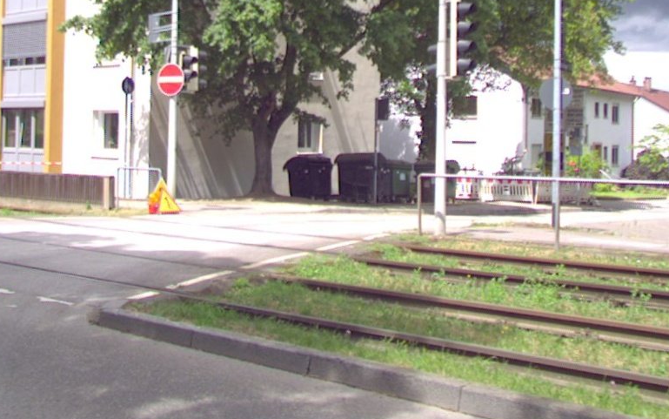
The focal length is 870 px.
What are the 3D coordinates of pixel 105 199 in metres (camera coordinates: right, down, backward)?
(-4.51, -0.19, -16.84)

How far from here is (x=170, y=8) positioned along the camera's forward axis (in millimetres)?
19741

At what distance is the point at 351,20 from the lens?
22030 mm

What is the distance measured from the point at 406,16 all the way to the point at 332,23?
181 cm

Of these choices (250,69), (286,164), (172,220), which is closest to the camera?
(172,220)

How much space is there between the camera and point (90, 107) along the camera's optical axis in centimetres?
2545

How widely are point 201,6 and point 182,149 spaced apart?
499 centimetres

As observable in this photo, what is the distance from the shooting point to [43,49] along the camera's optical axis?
2596 centimetres

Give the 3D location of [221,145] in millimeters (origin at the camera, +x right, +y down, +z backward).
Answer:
(-3481, -1904, -26235)

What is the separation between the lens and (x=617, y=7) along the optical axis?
34124mm

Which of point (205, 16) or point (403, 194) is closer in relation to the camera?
point (205, 16)

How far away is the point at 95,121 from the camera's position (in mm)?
25517

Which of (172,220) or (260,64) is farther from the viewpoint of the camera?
(260,64)

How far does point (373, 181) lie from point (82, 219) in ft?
37.2

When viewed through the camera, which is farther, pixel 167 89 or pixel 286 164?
pixel 286 164

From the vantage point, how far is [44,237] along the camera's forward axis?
39.6 ft

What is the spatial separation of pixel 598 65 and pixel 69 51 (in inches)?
788

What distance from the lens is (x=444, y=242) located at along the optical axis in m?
12.6

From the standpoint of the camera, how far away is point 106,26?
66.0 ft

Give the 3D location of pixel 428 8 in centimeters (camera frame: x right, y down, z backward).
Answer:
(243, -510, -2254)

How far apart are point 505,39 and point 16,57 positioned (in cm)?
1907

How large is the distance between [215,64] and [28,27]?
8.95 meters

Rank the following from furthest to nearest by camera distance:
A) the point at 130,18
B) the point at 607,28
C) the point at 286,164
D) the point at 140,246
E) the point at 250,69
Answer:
1. the point at 607,28
2. the point at 286,164
3. the point at 250,69
4. the point at 130,18
5. the point at 140,246
